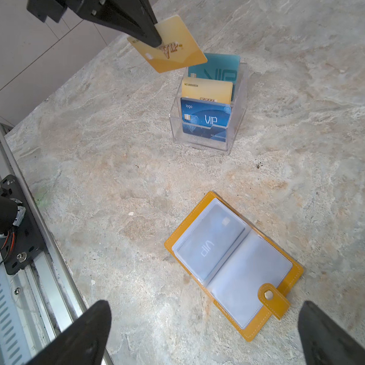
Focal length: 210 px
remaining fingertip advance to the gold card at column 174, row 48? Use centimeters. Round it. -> 22 cm ahead.
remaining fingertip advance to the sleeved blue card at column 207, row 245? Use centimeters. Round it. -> 16 cm ahead.
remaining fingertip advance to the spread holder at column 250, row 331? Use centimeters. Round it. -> 9 cm ahead.
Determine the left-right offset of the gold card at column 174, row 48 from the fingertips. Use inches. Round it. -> 1 in to the left or so.
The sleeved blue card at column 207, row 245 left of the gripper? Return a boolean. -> False
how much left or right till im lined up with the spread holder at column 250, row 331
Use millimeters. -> 62 mm to the right or so.
